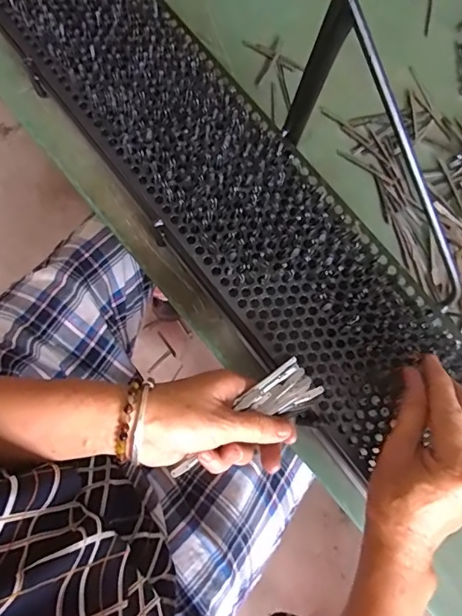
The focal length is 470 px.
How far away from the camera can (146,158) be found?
410 millimetres

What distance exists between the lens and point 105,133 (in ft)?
1.36

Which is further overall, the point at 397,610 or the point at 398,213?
the point at 398,213

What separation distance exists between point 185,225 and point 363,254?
0.513ft

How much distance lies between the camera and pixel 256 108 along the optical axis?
0.44 m

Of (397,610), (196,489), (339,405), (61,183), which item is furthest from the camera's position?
(61,183)

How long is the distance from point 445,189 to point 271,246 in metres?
0.24

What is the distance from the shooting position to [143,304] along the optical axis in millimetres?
575

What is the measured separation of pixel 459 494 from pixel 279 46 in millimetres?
484

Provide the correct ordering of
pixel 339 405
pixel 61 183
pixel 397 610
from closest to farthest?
pixel 397 610 < pixel 339 405 < pixel 61 183

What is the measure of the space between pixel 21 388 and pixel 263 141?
28.7 cm

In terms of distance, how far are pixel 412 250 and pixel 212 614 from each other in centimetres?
39.8

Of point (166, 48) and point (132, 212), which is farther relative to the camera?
point (132, 212)

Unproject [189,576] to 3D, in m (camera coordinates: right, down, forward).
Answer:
(-0.039, 0.243, 0.439)

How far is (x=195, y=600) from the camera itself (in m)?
0.43

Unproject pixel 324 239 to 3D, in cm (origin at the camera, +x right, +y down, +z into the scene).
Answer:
(8.0, -6.0, 40.5)

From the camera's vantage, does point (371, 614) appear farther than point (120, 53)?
No

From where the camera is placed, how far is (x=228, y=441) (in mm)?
332

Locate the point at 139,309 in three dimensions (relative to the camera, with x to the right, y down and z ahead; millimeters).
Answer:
(-114, 1, 571)

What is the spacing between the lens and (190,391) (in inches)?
12.82

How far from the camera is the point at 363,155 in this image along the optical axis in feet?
1.69

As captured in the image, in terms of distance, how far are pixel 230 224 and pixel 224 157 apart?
0.203ft

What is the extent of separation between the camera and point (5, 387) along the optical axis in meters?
0.32
